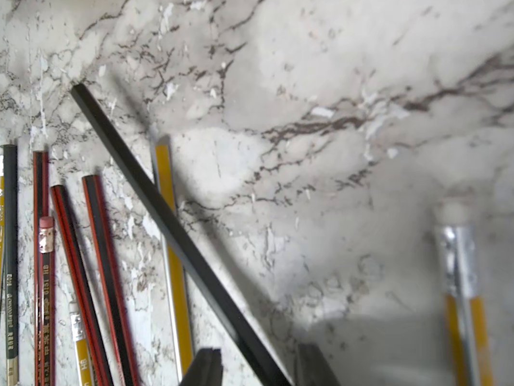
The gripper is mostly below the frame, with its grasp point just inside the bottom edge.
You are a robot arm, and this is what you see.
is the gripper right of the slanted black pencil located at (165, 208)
yes
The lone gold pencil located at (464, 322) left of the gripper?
no
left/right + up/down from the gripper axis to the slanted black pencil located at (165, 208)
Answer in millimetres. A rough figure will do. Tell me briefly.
Move 32 mm left and 28 mm up.
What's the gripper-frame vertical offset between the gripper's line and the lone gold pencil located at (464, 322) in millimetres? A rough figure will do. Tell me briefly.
Move 31 mm up.
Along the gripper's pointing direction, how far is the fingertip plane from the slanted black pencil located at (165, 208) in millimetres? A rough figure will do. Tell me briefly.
40 mm along the approach axis.
